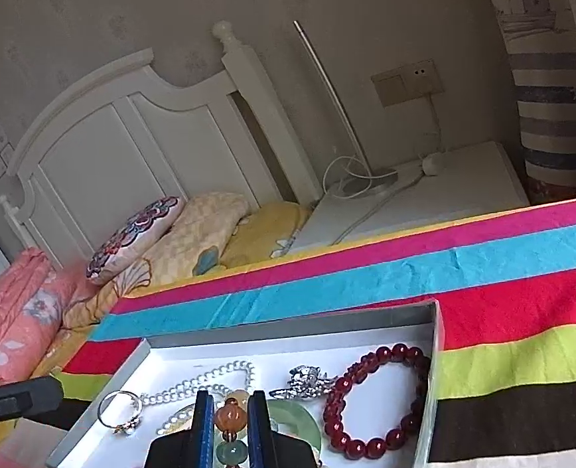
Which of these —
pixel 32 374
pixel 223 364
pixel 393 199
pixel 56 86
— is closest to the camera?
pixel 223 364

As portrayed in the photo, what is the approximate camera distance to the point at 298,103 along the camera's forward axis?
3.665ft

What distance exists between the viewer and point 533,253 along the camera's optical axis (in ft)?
0.987

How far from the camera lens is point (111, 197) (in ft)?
4.816

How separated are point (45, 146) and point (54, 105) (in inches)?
8.80

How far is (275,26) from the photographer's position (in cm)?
102.1

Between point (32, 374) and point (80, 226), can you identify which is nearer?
point (32, 374)

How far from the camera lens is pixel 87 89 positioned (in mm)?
1240

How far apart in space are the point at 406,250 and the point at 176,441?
33.9 centimetres

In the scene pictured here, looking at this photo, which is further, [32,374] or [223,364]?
[32,374]

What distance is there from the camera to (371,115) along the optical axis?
106.9 cm

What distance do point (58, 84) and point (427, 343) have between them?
1586mm

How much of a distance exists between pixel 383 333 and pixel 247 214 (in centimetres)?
99.9

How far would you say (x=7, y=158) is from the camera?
1.639 meters

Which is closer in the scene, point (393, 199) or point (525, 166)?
point (525, 166)

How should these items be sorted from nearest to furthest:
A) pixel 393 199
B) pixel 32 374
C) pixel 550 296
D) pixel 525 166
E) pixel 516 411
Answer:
pixel 516 411 < pixel 550 296 < pixel 525 166 < pixel 393 199 < pixel 32 374

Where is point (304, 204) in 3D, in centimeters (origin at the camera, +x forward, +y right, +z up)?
(119.8, 5.0, 8.6)

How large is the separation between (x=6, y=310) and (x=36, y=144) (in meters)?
0.770

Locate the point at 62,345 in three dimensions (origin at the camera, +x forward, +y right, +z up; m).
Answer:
(1.099, -0.701, -0.331)

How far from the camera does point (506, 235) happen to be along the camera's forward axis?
0.339m

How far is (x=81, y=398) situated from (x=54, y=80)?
1.390 metres

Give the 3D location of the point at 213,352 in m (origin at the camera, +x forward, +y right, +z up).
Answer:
(0.355, -0.067, -0.107)

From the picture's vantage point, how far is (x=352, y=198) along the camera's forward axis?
1007mm
